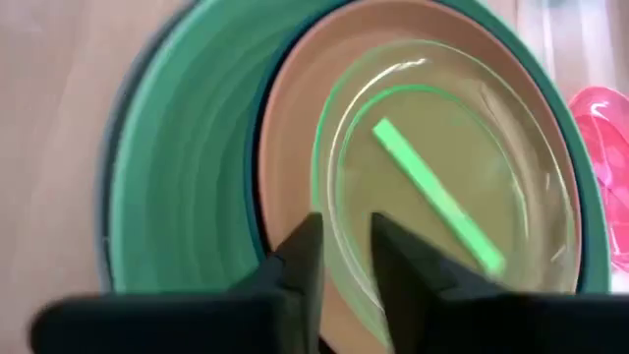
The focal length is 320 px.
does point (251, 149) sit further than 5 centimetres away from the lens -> Yep.
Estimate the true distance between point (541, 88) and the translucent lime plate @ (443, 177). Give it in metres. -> 0.084 metres.
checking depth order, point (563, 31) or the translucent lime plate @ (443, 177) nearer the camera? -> The translucent lime plate @ (443, 177).
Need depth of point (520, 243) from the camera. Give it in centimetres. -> 18.2 centimetres.
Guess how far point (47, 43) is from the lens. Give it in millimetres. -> 132 millimetres.
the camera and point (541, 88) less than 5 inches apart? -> Nope.
